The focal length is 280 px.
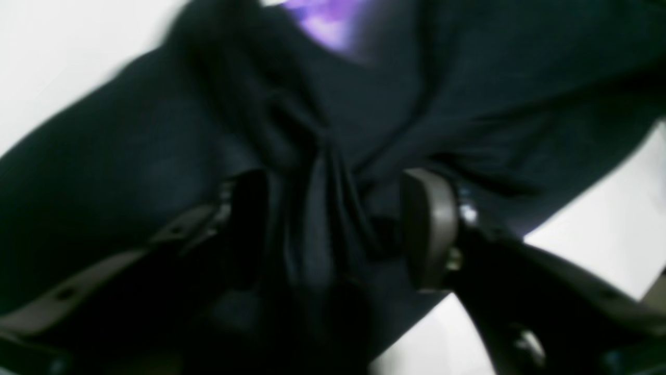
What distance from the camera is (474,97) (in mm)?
145

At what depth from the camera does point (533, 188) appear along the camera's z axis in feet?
0.478

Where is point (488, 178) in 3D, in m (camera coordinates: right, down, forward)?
(0.076, -0.006, 0.143)

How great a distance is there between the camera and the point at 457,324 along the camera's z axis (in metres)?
0.147

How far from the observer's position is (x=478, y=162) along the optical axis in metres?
0.143

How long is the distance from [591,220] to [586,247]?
0.052ft

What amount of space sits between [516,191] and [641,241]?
0.095m

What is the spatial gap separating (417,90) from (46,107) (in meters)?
0.182

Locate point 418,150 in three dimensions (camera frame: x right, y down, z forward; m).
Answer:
(0.039, -0.020, 0.139)

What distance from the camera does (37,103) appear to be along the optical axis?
0.440 ft

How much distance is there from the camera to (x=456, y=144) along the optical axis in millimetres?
142

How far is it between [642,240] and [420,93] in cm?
16.2

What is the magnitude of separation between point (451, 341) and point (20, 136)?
233 millimetres

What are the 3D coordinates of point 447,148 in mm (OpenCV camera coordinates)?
(54, -21, 141)

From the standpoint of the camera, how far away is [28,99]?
13.4 centimetres

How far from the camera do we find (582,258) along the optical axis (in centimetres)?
15.9

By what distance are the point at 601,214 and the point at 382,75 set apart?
151 mm

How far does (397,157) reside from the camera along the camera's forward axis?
0.451 feet
